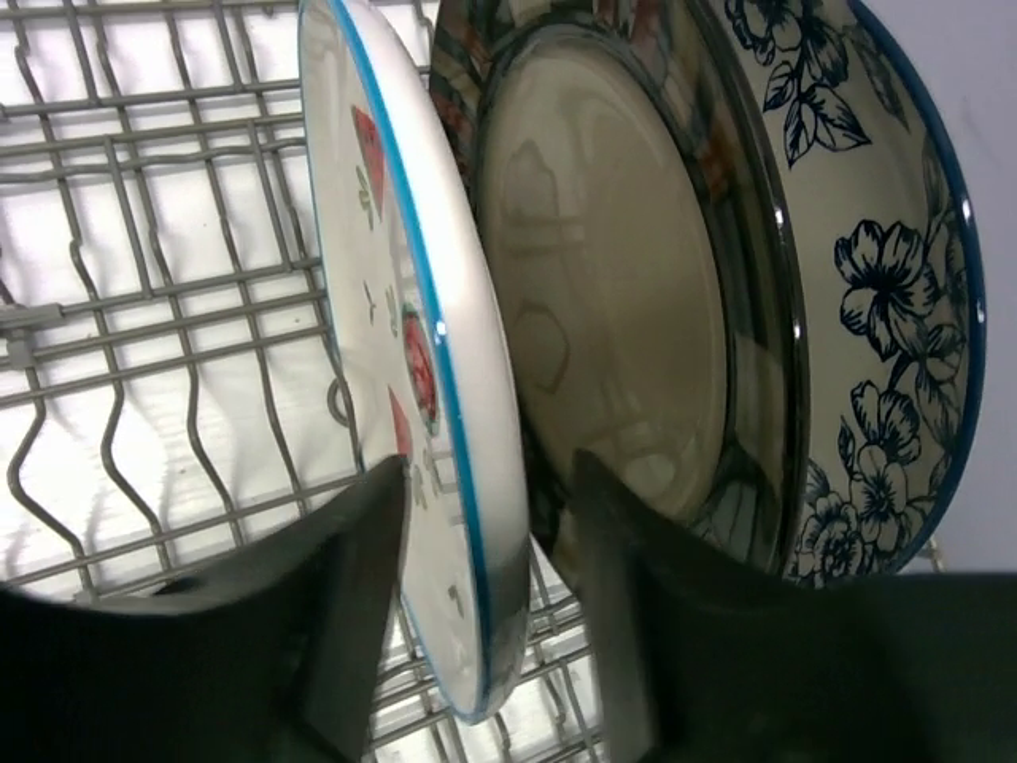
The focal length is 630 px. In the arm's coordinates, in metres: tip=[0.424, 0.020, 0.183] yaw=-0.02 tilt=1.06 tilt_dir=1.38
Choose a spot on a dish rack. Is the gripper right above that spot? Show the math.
Dish rack: pixel (175, 388)
Going straight down, the gripper lands at: (408, 479)
Error right in the image ≈ -0.101 m
Error up in the image ≈ 0.038 m
Image right, in the arm's axes = (cos(yaw), sin(yaw)) = (cos(-0.02), sin(-0.02)) = (1.000, -0.020)
Image up, in the arm's axes = (-sin(yaw), cos(yaw)) = (0.020, 1.000)
Move = error right × image right + error up × image up = -0.101 × (1.000, -0.020) + 0.038 × (0.020, 1.000) = (-0.100, 0.040) m
New position = tip + move = (0.424, 0.020) + (-0.100, 0.040) = (0.324, 0.060) m
Distance to move = √((-0.100)² + 0.040²) = 0.108 m
Lined up (within 0.02 m)? 0.108 ≥ 0.02, so no
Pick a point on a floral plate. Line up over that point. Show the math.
Floral plate: pixel (870, 174)
Going straight down, the gripper lands at: (408, 479)
Error right in the image ≈ 0.087 m
Error up in the image ≈ 0.069 m
Image right, in the arm's axes = (cos(yaw), sin(yaw)) = (cos(-0.02), sin(-0.02)) = (1.000, -0.020)
Image up, in the arm's axes = (-sin(yaw), cos(yaw)) = (0.020, 1.000)
Move = error right × image right + error up × image up = 0.087 × (1.000, -0.020) + 0.069 × (0.020, 1.000) = (0.088, 0.067) m
New position = tip + move = (0.424, 0.020) + (0.088, 0.067) = (0.512, 0.087) m
Distance to move = √(0.088² + 0.067²) = 0.111 m
Lined up before moving (within 0.02 m)? 0.111 ≥ 0.02, so no
